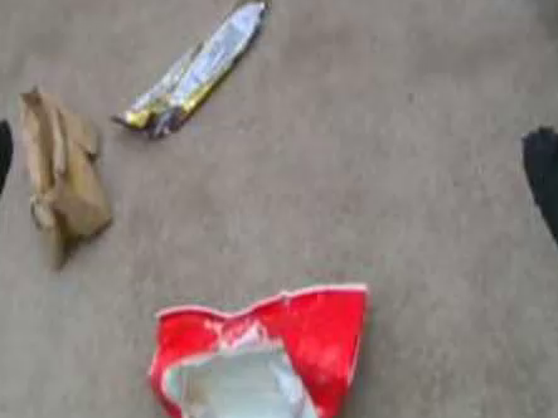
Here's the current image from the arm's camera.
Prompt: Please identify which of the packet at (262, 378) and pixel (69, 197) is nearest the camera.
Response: The packet at (262, 378)

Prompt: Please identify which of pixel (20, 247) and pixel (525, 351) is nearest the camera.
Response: Pixel (525, 351)

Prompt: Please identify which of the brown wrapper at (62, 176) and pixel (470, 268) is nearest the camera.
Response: Pixel (470, 268)

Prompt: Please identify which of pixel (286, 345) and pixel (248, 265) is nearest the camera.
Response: Pixel (286, 345)

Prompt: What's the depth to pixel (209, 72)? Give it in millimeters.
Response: ~655 mm

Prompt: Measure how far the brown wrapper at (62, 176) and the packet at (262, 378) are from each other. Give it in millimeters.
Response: ~294 mm

